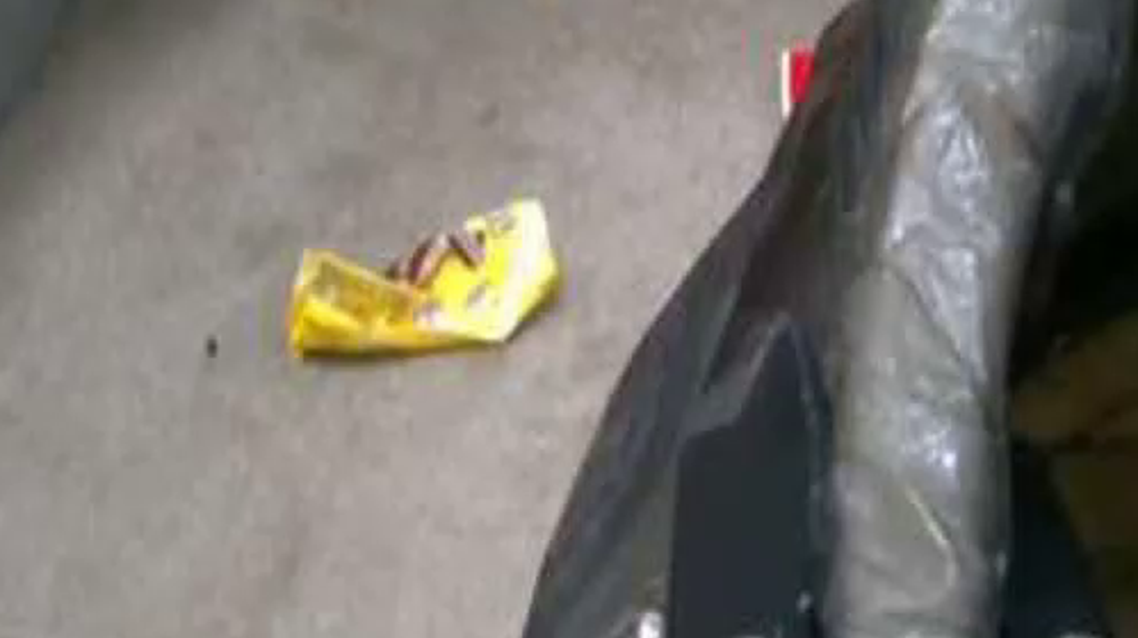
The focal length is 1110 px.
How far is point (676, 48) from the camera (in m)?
1.06
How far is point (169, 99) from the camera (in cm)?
90.4
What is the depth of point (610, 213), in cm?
89.3
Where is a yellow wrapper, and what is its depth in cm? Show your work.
Location: (350, 313)
Opposite edges: (290, 324), (554, 260)
Size in pixels = √((554 - 290)² + (324 - 260)²) = 272 px
True size ≈ 18.1 cm
Distance = focal length · true size / size in pixels = 1110 · 18.1 / 272 = 73.9 cm
